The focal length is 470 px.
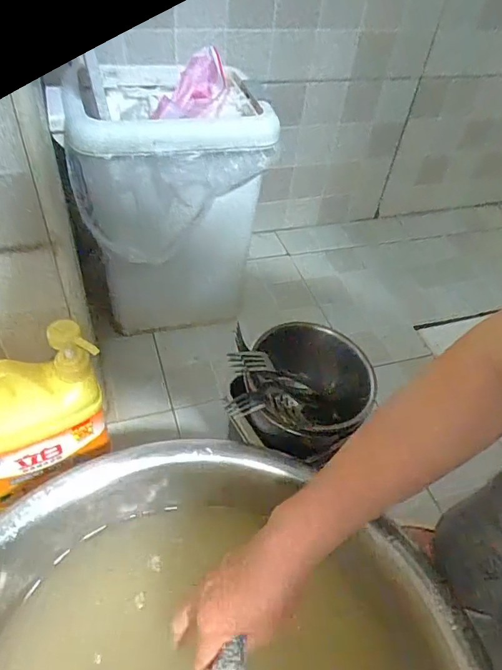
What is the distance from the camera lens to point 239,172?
0.59 m

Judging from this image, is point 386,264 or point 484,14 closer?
point 484,14

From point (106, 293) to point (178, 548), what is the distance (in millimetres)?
372

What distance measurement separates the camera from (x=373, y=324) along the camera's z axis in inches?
33.83

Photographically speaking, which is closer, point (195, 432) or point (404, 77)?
point (195, 432)

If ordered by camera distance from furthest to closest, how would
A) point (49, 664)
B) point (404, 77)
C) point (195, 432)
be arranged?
point (404, 77), point (195, 432), point (49, 664)

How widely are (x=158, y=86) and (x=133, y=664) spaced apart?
2.273 feet

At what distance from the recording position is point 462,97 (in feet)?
2.92

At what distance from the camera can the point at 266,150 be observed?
586 millimetres

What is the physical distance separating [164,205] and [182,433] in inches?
11.90

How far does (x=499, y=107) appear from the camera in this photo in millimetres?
951

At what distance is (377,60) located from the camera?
82.5cm

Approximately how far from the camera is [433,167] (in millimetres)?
993

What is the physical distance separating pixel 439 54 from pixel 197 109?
0.48m

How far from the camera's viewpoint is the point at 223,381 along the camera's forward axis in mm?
727

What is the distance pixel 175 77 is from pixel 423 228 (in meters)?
0.65

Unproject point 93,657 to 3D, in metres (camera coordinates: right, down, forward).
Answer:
(-0.142, 0.289, 0.425)

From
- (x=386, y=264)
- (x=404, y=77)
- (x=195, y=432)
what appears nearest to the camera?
(x=195, y=432)

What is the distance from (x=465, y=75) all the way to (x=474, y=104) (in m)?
0.06

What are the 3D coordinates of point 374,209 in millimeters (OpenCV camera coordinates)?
(288, -291, 1101)

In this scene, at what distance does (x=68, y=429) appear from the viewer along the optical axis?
1.587 feet

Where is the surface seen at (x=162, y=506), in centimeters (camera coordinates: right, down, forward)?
(-9.4, 18.2, 50.3)
